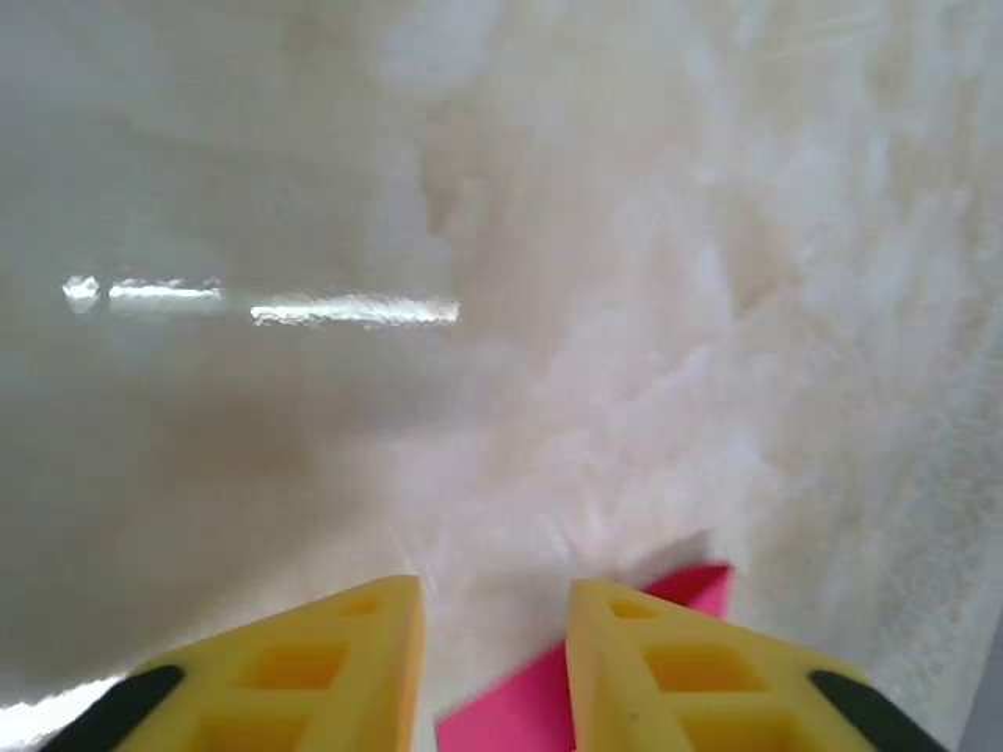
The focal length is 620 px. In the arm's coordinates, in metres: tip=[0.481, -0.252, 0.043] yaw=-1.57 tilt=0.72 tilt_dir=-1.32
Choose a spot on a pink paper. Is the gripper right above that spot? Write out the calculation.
Pink paper: pixel (524, 713)
Where the gripper would land: (414, 544)
Gap right in the picture ≈ 0.027 m
Gap up in the picture ≈ -0.055 m
Picture right, in the arm's axes = (cos(yaw), sin(yaw)) = (cos(-1.57), sin(-1.57)) = (0.001, -1.000)
Picture up, in the arm's axes = (-sin(yaw), cos(yaw)) = (1.000, 0.001)
Move = gap right · picture right + gap up · picture up = 0.027 · (0.001, -1.000) + (-0.055) · (1.000, 0.001) = (-0.055, -0.027) m
Goal = tip + move = (0.481, -0.252) + (-0.055, -0.027) = (0.426, -0.279) m
Distance to move = √((-0.055)² + (-0.027)²) = 0.061 m
Lined up (within 0.02 m)? 0.061 ≥ 0.02, so no
